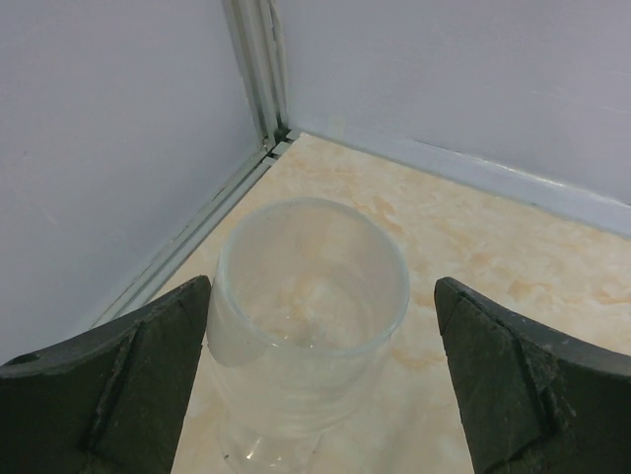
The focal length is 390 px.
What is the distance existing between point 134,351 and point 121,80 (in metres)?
0.28

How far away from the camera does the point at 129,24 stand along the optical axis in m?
0.29

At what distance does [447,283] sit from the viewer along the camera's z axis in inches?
5.37

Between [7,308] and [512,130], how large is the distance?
17.32 inches

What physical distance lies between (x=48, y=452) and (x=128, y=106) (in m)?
0.31

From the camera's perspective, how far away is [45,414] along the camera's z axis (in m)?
0.06

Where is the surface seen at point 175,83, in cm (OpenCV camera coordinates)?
(-13.0, -13.9, 34.5)

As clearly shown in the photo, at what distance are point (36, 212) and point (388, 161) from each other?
31.1cm

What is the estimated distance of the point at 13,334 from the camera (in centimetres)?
29.8

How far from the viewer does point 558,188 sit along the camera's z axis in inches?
14.02

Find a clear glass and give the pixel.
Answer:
(310, 296)

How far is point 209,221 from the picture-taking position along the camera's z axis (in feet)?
1.30

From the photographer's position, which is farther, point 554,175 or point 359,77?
point 359,77

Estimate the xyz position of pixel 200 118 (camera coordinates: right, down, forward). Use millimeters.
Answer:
(-121, -120, 387)

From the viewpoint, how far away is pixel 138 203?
358 mm

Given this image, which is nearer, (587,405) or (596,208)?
(587,405)

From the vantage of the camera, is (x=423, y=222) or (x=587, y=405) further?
(x=423, y=222)

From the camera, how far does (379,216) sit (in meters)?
0.36
